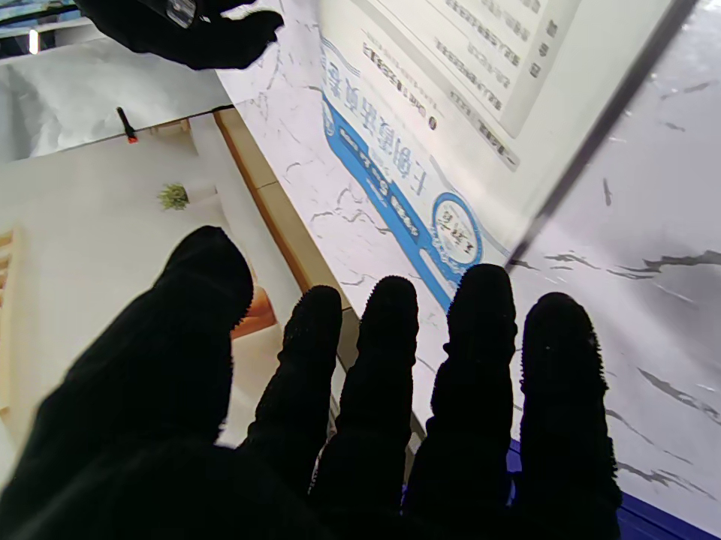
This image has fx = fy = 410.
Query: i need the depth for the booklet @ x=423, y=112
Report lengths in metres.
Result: 0.209 metres
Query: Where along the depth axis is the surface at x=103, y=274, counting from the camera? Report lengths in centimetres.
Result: 79.6 centimetres
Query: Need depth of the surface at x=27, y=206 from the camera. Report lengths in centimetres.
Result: 93.4 centimetres
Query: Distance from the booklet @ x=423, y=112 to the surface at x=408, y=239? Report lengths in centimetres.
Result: 9.4 centimetres
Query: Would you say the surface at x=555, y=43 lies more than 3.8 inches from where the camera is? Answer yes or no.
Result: yes
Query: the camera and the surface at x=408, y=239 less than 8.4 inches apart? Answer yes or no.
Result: no
